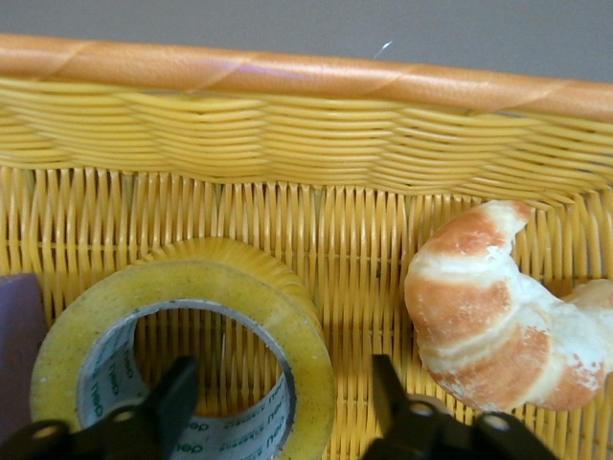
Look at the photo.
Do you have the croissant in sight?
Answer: yep
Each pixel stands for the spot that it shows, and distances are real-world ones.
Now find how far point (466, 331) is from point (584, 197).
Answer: 8.6 centimeters
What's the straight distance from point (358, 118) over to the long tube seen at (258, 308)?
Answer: The camera can't see the long tube from here.
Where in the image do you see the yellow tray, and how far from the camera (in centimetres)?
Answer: (287, 144), 13.9 centimeters
